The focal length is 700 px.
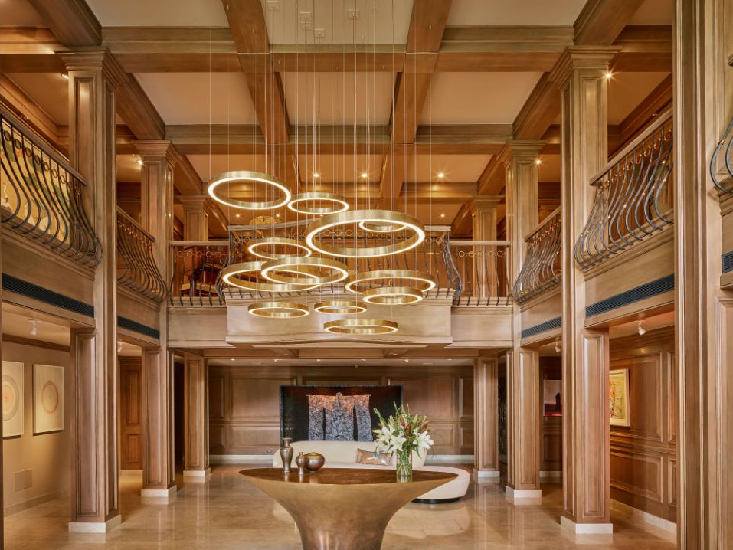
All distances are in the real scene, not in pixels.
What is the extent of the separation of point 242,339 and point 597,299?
4806 millimetres

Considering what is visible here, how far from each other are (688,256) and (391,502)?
3188mm

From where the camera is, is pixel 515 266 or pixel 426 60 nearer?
pixel 426 60

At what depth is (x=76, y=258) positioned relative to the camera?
7.26 meters

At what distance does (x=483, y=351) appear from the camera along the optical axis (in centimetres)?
1256

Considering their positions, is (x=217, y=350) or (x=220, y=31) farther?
(x=217, y=350)

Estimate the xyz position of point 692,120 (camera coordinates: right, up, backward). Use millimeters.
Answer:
(2487, 1177, -5526)

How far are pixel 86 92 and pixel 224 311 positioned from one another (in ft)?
12.2

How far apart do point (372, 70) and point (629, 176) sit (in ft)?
11.0

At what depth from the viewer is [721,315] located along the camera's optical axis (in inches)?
205

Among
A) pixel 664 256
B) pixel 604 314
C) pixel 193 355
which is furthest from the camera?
pixel 193 355

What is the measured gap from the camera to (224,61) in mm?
8429

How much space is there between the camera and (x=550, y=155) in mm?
12761

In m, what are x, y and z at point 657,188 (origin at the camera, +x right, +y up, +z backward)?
(2.48, 0.74, -6.15)

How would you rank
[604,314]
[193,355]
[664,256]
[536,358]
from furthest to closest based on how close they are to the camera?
1. [193,355]
2. [536,358]
3. [604,314]
4. [664,256]

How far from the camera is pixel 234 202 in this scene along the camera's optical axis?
19.3 ft

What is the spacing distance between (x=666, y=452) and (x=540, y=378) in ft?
15.8

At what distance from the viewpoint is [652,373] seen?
9.30 metres

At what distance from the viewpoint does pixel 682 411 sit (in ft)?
18.4

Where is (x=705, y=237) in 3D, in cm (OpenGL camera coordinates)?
(247, 27, -528)

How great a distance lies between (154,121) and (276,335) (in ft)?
12.6

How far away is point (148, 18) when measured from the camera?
7.95 metres

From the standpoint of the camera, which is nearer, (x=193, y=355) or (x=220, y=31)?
(x=220, y=31)
